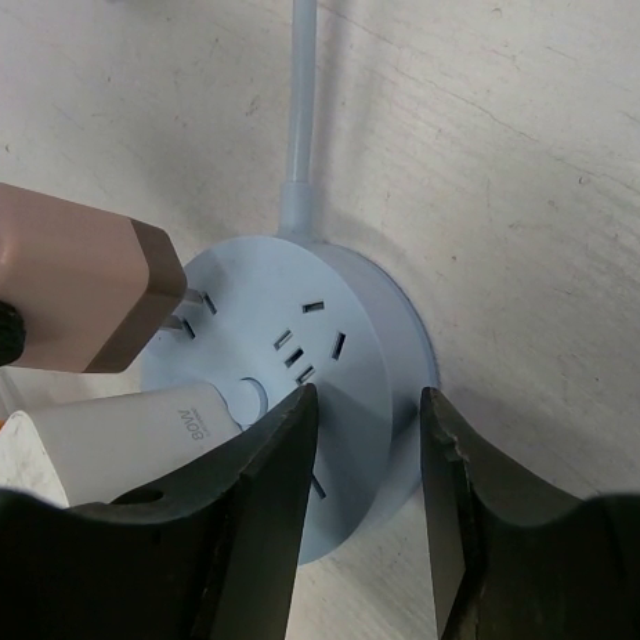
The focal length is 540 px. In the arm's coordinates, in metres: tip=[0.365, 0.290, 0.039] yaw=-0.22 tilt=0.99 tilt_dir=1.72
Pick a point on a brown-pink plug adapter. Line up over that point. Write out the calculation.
Brown-pink plug adapter: at (91, 277)
Going straight down, the gripper lands at: (368, 399)
Gap right in the image ≈ -0.041 m
Gap up in the image ≈ 0.030 m
Image right, in the arm's axes = (cos(yaw), sin(yaw)) = (cos(-0.22), sin(-0.22)) = (0.976, -0.218)
Image up, in the arm's axes = (-sin(yaw), cos(yaw)) = (0.218, 0.976)
Move = gap right × image right + gap up × image up = -0.041 × (0.976, -0.218) + 0.030 × (0.218, 0.976) = (-0.033, 0.038) m
Target = tip + move = (0.365, 0.290) + (-0.033, 0.038) = (0.332, 0.328) m
Distance to move = √((-0.033)² + 0.038²) = 0.050 m
Lined up to begin with (within 0.02 m)? 0.050 ≥ 0.02, so no
